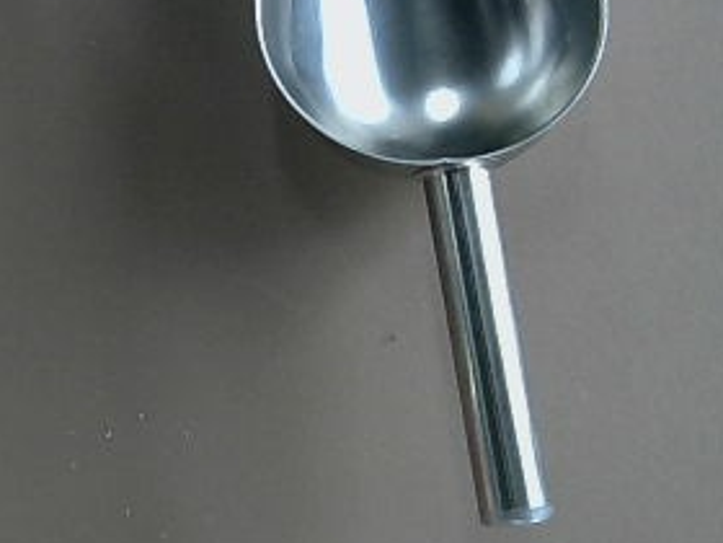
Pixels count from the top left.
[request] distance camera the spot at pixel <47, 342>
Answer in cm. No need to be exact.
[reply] About 36 cm from the camera.
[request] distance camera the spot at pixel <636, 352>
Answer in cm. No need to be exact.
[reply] That's 37 cm.
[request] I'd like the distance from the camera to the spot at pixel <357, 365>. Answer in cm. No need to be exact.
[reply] About 37 cm from the camera.
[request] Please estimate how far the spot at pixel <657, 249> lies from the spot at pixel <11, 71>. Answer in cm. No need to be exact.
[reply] roughly 21 cm
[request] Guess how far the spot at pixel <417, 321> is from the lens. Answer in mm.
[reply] Approximately 370 mm.
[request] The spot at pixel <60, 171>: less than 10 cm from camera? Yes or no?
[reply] No.
